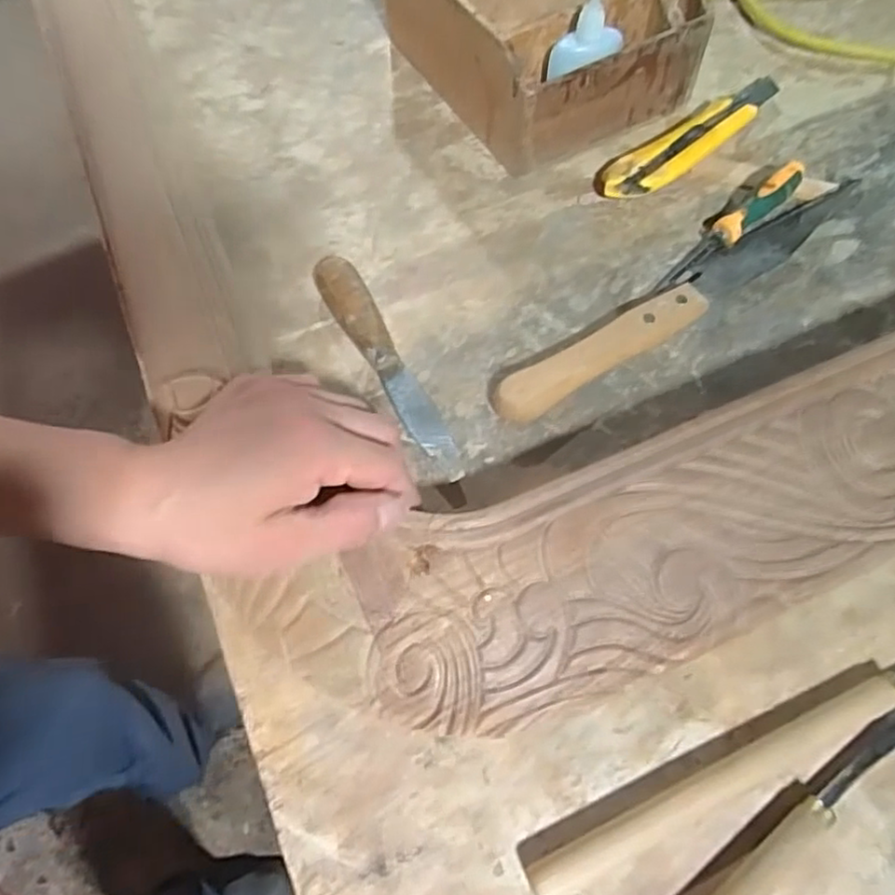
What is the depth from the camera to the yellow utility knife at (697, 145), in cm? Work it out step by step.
Edges: (600, 196), (778, 88)
True span parallel to the image plane ≈ 14.7 cm
Span in pixels = √((778 − 600)² + (196 − 88)²) = 208 px
Focal length ≈ 660 px
Depth = focal length × true span ÷ span in pixels = 660 × 14.7 ÷ 208 = 46.6 cm
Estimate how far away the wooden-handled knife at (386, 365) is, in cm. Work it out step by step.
Edges: (324, 257), (453, 464)
True span parallel to the image plane ≈ 14.5 cm
Span in pixels = √((453 − 324)² + (464 − 257)²) = 244 px
Depth = focal length × true span ÷ span in pixels = 660 × 14.5 ÷ 244 = 39.2 cm
